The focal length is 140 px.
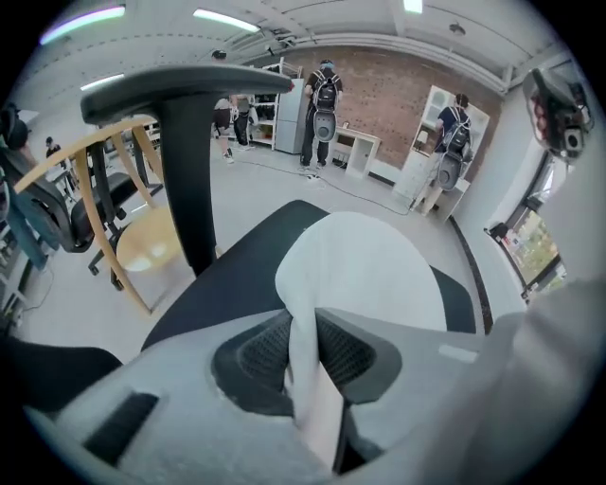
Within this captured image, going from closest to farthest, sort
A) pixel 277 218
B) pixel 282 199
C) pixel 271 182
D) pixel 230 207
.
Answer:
pixel 277 218 → pixel 230 207 → pixel 282 199 → pixel 271 182

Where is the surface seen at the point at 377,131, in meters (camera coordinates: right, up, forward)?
(1.352, 1.956, 2.077)

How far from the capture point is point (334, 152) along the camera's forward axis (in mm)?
2694

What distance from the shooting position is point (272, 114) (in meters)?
2.438

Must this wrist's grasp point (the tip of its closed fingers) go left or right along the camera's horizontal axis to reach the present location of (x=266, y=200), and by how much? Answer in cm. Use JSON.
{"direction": "left", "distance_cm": 35.8}

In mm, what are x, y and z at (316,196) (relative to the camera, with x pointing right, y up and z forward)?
(143, 448, 1511)

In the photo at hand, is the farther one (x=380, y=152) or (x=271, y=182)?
(x=380, y=152)

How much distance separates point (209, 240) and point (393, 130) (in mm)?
3084

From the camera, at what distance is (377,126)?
6.659ft

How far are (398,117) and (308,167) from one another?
1.860m

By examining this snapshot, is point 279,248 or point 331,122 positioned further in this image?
point 331,122

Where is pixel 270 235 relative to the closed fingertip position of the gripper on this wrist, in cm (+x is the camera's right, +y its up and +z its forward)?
(-7.0, 5.7, 15.0)

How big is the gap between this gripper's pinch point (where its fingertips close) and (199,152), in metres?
0.193

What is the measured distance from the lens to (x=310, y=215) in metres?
0.318

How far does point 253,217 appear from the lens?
1.087 meters

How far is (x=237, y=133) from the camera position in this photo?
7.785 feet

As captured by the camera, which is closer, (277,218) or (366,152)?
(277,218)

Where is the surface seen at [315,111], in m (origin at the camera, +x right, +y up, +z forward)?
(0.168, 1.748, 1.580)

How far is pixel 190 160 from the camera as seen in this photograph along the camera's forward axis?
0.119 meters

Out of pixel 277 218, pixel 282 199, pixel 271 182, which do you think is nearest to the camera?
pixel 277 218

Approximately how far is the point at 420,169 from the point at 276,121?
2.806 metres

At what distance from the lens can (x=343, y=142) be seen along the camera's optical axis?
2.470 metres

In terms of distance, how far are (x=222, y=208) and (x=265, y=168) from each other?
3.786 ft

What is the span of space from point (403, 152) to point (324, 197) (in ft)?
6.354

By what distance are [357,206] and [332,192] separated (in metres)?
0.348

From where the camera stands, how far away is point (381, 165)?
2.357m
